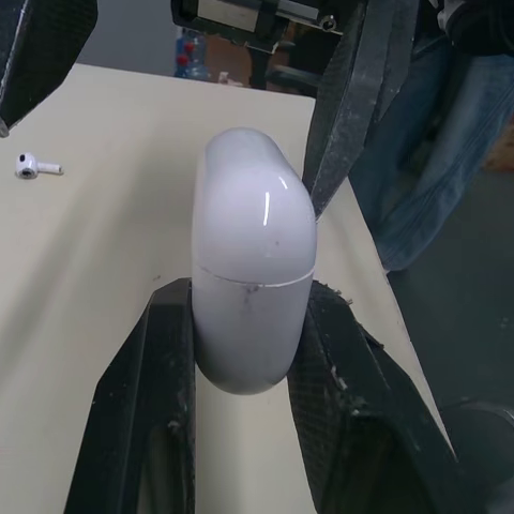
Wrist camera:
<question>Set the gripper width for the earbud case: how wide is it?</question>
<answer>Around 0.8 inches.</answer>
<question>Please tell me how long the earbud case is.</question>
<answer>Around 1.9 inches.</answer>
